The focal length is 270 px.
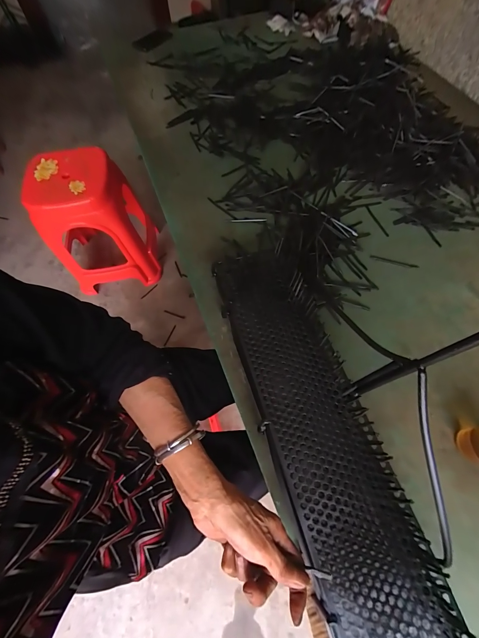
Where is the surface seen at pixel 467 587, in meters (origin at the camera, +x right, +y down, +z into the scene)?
(0.315, 0.372, 0.368)

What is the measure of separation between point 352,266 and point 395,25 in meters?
0.93

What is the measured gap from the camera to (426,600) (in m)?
0.30

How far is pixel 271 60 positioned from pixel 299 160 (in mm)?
563

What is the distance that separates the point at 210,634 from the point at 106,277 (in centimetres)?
127.3

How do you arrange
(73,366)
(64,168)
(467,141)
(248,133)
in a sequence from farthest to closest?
(64,168) > (248,133) > (467,141) > (73,366)

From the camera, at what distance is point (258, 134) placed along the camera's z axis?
0.81m

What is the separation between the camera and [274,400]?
0.40m

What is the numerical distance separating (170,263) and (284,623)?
1427mm

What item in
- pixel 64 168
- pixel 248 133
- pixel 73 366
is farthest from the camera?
pixel 64 168

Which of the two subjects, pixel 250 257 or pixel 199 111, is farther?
pixel 199 111

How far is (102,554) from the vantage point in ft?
1.11

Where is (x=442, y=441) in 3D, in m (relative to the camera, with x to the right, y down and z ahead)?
(0.341, 0.206, 0.447)

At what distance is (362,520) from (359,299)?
0.39m

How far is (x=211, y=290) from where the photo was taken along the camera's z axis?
577 millimetres

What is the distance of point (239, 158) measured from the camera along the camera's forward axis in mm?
778

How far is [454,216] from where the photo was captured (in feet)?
2.11

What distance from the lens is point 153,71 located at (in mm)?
1029

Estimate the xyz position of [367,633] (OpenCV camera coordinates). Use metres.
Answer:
(0.143, 0.352, 0.298)

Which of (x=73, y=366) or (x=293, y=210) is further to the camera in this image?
(x=293, y=210)

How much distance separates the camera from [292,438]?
38.3 centimetres

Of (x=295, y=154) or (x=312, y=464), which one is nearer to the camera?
(x=312, y=464)

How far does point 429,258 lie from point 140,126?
0.98 m
